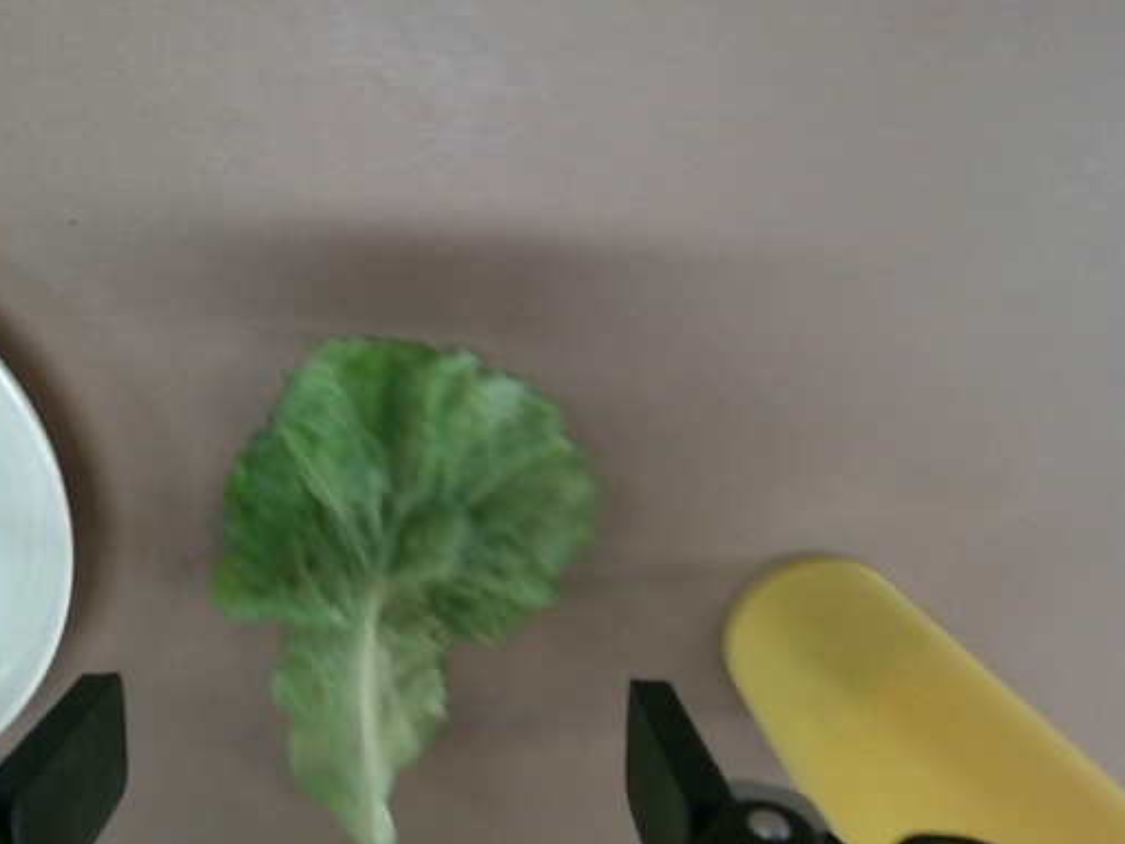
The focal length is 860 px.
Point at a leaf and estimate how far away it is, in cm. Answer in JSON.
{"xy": [396, 544], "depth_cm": 27.8}
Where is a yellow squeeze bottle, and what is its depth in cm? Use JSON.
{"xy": [911, 739], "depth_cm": 21.4}
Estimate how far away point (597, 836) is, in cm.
32.6
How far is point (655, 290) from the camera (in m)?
0.276
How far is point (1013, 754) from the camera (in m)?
0.198
